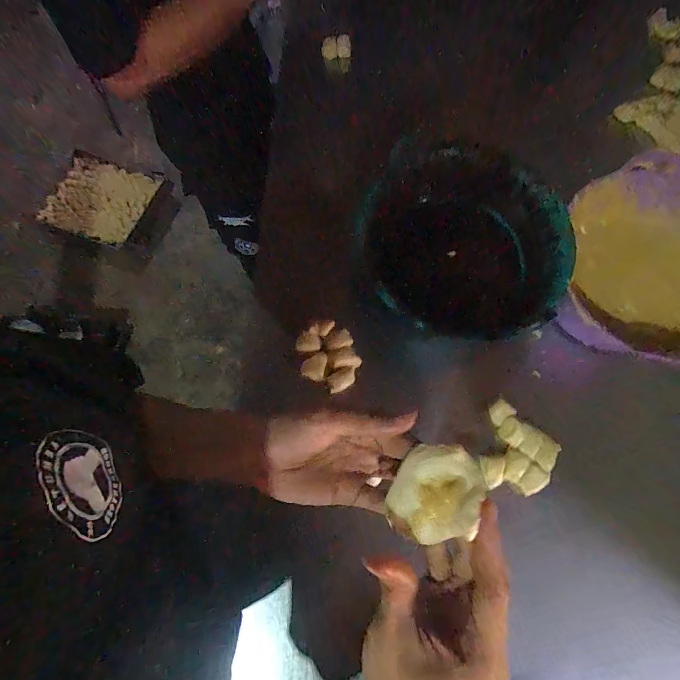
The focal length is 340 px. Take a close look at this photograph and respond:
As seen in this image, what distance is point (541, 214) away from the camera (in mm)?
444

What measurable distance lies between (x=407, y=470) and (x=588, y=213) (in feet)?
1.846

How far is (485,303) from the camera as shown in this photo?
0.549 meters

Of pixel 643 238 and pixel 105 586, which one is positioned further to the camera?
pixel 643 238

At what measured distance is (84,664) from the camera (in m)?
0.290

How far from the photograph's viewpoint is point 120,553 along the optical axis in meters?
0.334

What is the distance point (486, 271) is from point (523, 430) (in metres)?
0.246

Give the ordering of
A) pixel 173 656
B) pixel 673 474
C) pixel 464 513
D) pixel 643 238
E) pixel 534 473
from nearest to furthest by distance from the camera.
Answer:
pixel 464 513
pixel 173 656
pixel 534 473
pixel 643 238
pixel 673 474

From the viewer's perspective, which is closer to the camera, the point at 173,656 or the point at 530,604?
the point at 173,656

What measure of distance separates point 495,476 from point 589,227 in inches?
16.90

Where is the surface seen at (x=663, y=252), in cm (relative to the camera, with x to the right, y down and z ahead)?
(51.7, -14.1, 55.1)

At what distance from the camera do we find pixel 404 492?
22.3 cm

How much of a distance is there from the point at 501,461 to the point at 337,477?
0.339 metres

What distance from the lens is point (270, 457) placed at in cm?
25.7

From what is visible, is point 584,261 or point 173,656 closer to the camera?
point 173,656

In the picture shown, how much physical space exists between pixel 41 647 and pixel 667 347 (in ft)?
2.627

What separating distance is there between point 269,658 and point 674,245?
0.838 m

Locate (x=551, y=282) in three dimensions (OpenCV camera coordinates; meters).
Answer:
(0.312, -0.085, 0.509)

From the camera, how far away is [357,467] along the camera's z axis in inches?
11.18

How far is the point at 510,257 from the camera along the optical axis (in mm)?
496

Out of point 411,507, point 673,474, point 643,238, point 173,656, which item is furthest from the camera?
point 673,474

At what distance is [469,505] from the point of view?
0.658 ft

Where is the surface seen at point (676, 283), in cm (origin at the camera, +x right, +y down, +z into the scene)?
(54.3, -9.2, 55.6)
